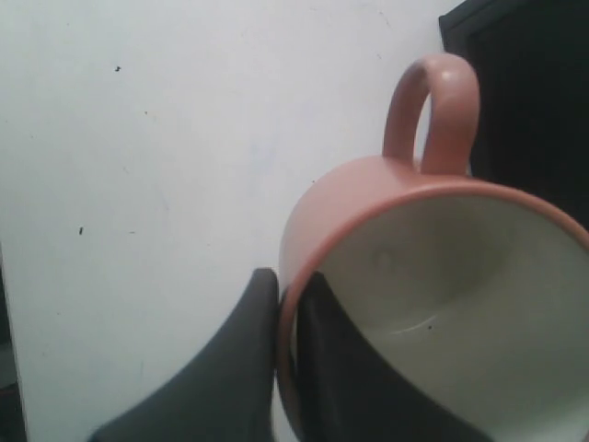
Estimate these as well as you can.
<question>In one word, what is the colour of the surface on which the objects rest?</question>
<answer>White</answer>
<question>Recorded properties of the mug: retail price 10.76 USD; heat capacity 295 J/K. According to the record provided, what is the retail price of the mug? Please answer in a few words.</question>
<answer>10.76 USD</answer>
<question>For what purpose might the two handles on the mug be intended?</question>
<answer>Only one handle is visible on the mug, not two.</answer>
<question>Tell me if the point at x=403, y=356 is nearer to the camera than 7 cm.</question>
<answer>no</answer>
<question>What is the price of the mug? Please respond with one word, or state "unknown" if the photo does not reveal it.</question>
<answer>Unknown</answer>
